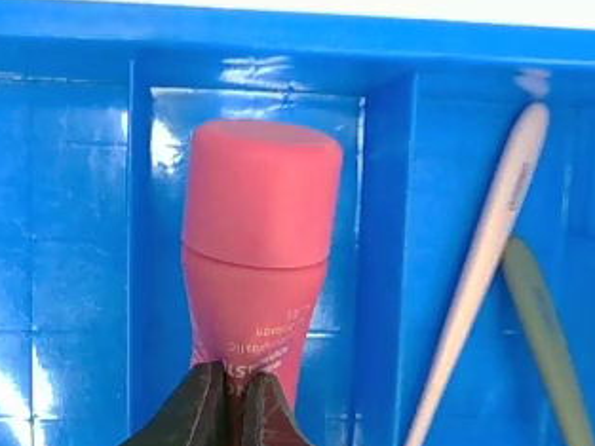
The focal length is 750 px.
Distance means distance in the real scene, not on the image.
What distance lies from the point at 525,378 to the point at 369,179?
0.104 meters

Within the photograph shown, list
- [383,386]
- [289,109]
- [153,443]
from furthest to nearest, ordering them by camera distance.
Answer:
[289,109]
[383,386]
[153,443]

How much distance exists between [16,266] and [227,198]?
0.544ft

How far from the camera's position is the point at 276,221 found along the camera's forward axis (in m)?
0.133

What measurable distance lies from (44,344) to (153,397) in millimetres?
45

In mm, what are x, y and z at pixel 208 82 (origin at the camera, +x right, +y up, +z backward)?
(-31, 48, -264)

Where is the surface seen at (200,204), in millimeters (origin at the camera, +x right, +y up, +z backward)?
(-18, 3, -137)

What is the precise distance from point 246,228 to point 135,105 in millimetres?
139

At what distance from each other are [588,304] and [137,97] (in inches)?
7.05

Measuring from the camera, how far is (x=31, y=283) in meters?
0.271

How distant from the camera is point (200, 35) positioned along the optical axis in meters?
0.200

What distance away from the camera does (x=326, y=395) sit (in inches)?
11.38

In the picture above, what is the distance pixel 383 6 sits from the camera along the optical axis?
0.292 metres

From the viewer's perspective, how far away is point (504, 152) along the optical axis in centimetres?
28.8

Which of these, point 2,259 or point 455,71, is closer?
point 455,71

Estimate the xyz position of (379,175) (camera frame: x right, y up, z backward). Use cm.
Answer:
(2.8, 1.6, -26.8)

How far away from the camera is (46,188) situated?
0.887ft

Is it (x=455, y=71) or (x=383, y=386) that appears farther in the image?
(x=383, y=386)

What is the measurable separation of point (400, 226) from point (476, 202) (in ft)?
0.193

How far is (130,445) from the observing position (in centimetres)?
9.7

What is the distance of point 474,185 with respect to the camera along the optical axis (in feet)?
0.959

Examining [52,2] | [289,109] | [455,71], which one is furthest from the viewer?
[289,109]

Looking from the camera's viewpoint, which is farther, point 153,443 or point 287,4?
point 287,4
